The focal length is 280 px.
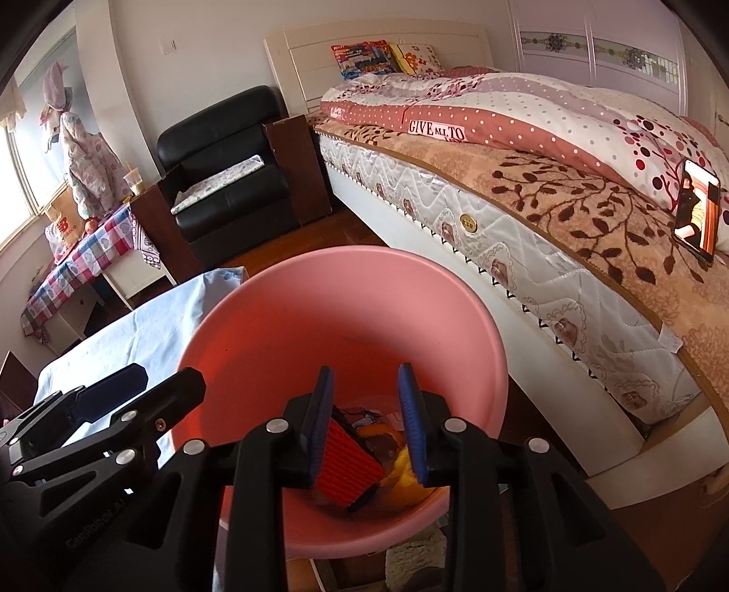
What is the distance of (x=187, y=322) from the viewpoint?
0.848 ft

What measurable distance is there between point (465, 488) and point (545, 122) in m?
0.47

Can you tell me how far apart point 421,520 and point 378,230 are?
3.050ft

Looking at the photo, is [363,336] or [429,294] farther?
[363,336]

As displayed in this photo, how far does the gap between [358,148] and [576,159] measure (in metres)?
0.67

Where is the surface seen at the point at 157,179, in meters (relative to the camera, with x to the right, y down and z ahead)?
(-1.095, -0.621, 1.096)

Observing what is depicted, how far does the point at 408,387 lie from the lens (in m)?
0.10

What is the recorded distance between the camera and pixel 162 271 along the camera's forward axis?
48.34 inches

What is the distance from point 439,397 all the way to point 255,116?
180.0 centimetres

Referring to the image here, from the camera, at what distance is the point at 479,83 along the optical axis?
492 millimetres

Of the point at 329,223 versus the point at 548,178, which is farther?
the point at 329,223

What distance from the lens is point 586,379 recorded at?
0.32 meters

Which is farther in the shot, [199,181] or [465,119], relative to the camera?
[199,181]

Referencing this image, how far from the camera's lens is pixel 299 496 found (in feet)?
0.72

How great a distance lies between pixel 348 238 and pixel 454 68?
1556 millimetres

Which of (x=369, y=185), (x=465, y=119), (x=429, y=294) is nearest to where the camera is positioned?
(x=429, y=294)

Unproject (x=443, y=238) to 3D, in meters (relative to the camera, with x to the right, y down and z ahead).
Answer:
(0.170, -0.124, 0.584)

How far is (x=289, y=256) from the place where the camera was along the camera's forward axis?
48.09 inches

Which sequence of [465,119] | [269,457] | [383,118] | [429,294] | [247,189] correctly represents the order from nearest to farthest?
1. [269,457]
2. [429,294]
3. [465,119]
4. [383,118]
5. [247,189]

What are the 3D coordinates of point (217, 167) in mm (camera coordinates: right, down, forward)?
(-842, -740, 1339)

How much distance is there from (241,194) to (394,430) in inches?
46.57

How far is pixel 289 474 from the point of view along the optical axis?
63mm

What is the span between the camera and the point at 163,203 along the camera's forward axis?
98.6cm
